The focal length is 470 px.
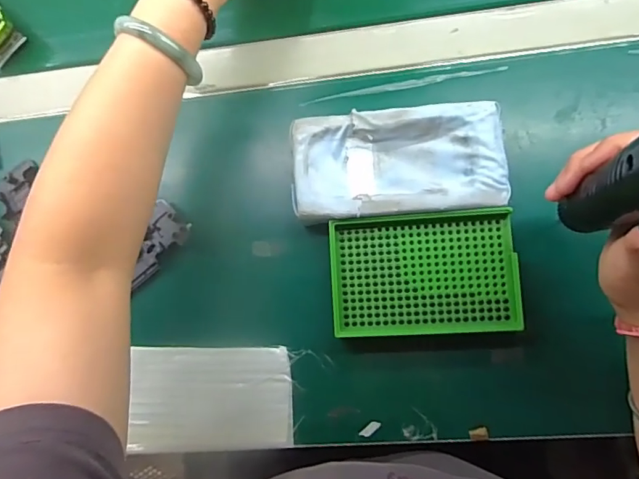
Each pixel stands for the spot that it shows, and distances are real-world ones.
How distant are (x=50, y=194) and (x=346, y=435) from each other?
0.272 metres

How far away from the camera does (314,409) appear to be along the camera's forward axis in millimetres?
376

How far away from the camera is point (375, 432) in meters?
0.366

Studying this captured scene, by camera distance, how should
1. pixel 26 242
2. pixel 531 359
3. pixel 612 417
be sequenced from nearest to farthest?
pixel 26 242 → pixel 612 417 → pixel 531 359

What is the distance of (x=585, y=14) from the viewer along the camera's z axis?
375 mm

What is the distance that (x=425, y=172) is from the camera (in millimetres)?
368

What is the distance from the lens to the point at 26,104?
0.445 metres

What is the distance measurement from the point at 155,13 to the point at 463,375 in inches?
14.03

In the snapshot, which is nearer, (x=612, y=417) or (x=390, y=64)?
(x=612, y=417)

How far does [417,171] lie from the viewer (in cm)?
37.0

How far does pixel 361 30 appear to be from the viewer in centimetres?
40.9

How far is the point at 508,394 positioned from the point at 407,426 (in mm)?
86

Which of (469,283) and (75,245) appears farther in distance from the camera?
(469,283)

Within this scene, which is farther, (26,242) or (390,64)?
(390,64)

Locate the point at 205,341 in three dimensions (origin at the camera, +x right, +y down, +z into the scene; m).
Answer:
(-0.134, 0.120, 0.557)

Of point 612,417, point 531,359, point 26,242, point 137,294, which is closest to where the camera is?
point 26,242

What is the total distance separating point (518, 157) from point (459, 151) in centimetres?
5.7

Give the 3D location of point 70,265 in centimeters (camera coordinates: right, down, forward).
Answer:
(-14.3, 1.5, 27.1)

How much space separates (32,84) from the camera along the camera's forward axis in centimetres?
44.0

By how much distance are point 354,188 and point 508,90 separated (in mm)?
152

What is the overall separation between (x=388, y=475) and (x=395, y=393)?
10.2 cm

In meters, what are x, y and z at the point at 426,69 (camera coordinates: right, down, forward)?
(0.091, -0.144, 0.399)

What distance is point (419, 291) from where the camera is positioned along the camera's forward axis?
36.3 cm
